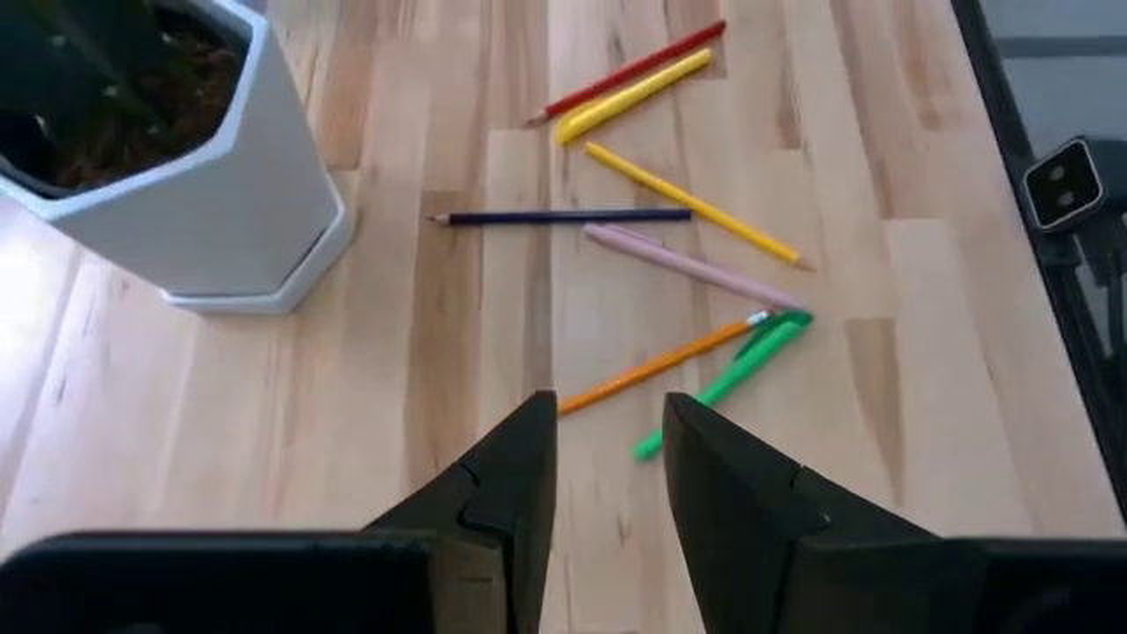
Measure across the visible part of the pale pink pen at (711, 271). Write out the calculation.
Actual size ≈ 15.2 cm
Edges: (584, 225), (806, 306)
Size in the image = √((806 - 584)² + (306 - 225)²) = 236 px
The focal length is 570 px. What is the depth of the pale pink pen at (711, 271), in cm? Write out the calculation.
Distance = focal length · actual size / size in the image = 570 · 15.2 / 236 = 36.7 cm
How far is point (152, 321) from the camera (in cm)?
36.1
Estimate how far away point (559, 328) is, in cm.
36.0
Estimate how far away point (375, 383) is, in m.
0.348
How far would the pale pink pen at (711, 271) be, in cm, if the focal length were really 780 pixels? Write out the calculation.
Distance = focal length · actual size / size in the image = 780 · 15.2 / 236 = 50.2 cm
